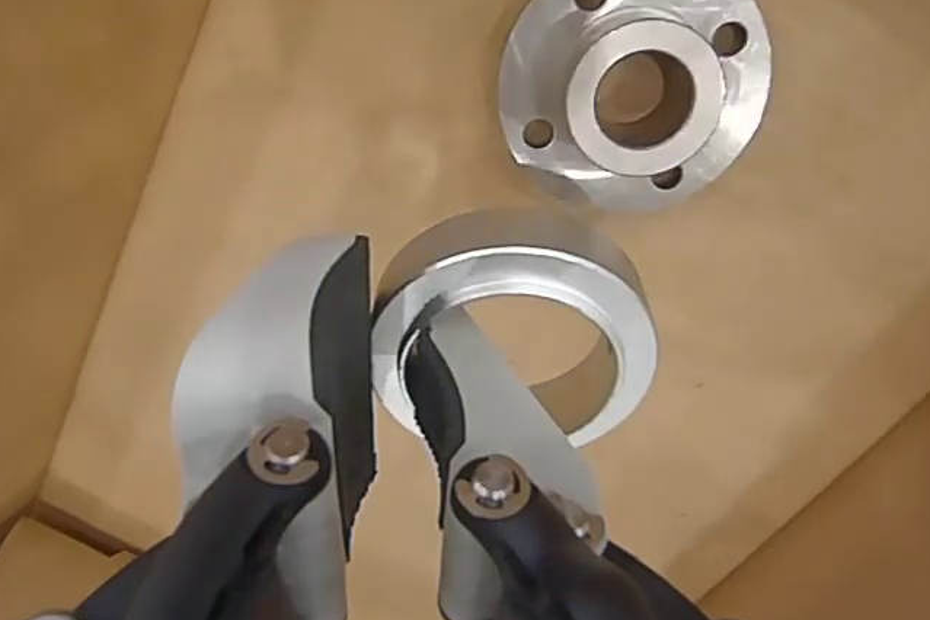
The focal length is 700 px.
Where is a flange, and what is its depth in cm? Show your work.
Pixel: (531, 61)
Edges: (524, 6), (748, 142)
Size in the image = √((748 − 524)² + (142 − 6)²) = 262 px
True size ≈ 5.5 cm
Distance = focal length × true size / size in the image = 700 × 5.5 / 262 = 14.7 cm
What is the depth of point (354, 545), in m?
0.22
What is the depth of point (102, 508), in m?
0.24
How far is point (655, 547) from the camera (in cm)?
20.6
